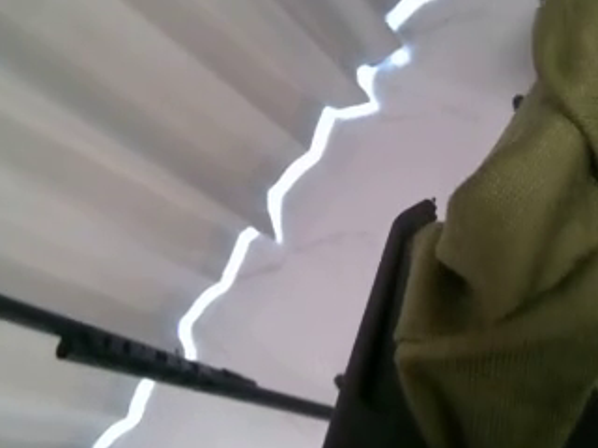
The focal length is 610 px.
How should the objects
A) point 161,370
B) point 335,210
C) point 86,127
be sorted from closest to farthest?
point 161,370
point 86,127
point 335,210

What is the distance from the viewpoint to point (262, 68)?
4.746 feet

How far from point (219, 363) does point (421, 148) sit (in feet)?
2.37

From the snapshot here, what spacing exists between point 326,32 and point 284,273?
59.4 centimetres

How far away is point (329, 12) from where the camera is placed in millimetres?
1462

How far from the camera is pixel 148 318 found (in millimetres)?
1549

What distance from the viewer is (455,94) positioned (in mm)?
1434

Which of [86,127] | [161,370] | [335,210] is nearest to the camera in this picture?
[161,370]

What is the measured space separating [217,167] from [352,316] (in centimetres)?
48.0

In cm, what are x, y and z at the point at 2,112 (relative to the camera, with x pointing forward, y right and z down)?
(116.8, -51.6, -19.6)

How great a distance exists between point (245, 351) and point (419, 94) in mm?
766

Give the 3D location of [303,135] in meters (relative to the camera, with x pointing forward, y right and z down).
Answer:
(1.595, 0.020, -0.229)

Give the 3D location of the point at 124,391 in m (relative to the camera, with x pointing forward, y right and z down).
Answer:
(1.585, -0.427, 0.421)

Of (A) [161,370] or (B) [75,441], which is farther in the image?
(B) [75,441]

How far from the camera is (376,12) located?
5.004ft

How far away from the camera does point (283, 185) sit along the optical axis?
1.62 m

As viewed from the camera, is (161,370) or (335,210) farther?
(335,210)

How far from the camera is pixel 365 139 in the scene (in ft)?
5.05

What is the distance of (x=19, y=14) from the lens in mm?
1118

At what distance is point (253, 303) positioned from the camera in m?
1.54

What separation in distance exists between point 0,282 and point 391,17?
111.0 centimetres

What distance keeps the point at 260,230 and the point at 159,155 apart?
0.33 metres
